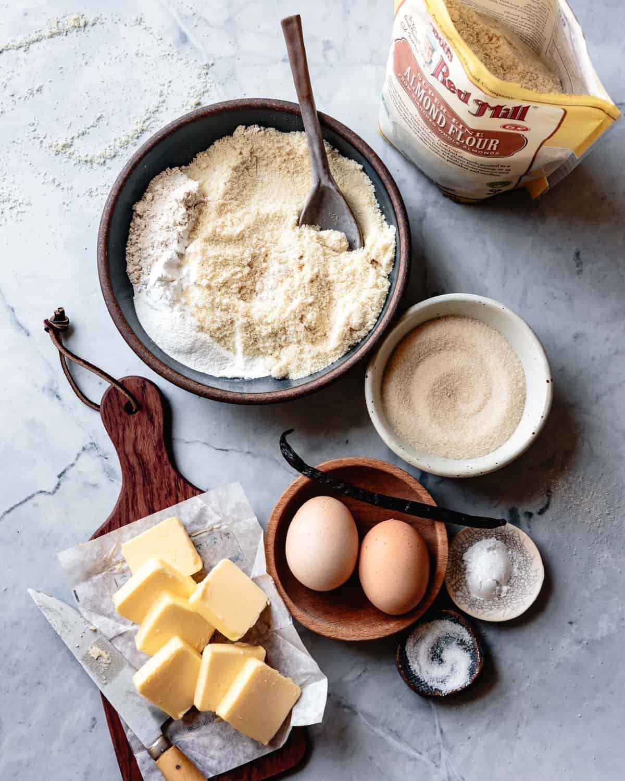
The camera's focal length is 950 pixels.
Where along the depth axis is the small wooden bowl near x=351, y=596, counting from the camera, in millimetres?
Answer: 605 millimetres
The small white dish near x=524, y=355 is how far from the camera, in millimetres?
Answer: 594 millimetres
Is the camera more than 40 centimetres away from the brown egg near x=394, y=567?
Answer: Yes
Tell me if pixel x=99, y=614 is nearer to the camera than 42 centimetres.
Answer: No
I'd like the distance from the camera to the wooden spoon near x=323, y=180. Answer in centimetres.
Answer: 58.5 centimetres
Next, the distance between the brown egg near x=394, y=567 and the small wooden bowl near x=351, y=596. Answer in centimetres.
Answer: 5.2 centimetres
